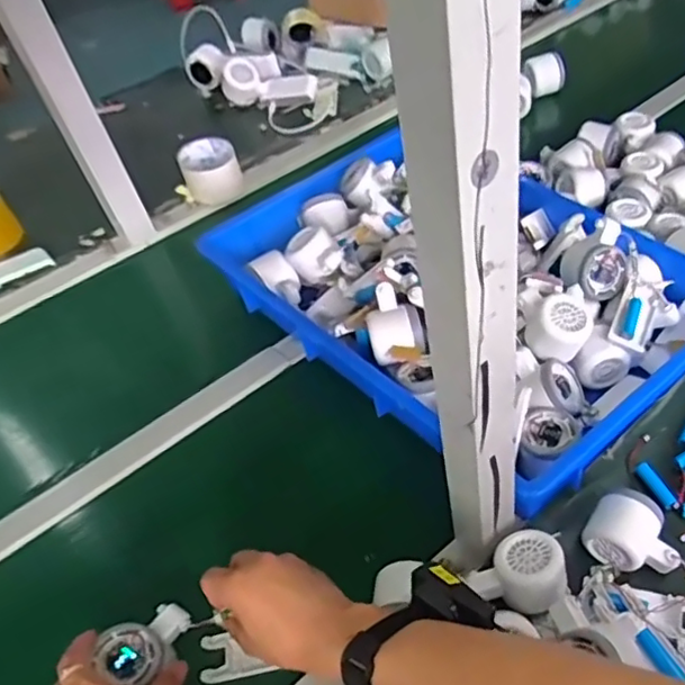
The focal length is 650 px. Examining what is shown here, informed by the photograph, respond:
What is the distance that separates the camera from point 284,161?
44.06 inches

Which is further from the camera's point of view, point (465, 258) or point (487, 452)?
point (487, 452)

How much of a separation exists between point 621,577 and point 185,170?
0.884 m

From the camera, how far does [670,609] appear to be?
48.8 cm

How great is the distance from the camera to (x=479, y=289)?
344mm

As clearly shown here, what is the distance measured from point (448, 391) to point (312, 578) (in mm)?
189

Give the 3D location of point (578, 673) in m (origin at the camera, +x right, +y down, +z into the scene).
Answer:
(0.125, 0.176, 0.310)

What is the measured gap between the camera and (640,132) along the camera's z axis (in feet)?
3.164

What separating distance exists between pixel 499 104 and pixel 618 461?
433mm

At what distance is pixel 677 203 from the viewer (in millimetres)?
854

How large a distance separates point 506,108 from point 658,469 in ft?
1.405

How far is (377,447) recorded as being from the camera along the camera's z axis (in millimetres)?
711

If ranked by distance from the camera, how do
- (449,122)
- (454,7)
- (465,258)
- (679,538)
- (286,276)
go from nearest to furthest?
1. (454,7)
2. (449,122)
3. (465,258)
4. (679,538)
5. (286,276)

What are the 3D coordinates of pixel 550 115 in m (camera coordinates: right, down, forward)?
(0.389, -0.410, 1.226)

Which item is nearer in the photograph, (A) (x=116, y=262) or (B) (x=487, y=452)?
(B) (x=487, y=452)

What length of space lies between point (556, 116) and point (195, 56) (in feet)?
2.227

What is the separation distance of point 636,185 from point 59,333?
0.809 m

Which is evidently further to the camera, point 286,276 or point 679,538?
point 286,276

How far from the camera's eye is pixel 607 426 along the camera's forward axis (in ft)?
1.940

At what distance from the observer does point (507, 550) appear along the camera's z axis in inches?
20.06

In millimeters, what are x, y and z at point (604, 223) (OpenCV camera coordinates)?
(290, -130, 705)

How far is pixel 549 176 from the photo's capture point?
92.2cm

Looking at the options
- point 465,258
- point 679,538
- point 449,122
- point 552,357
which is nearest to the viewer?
point 449,122
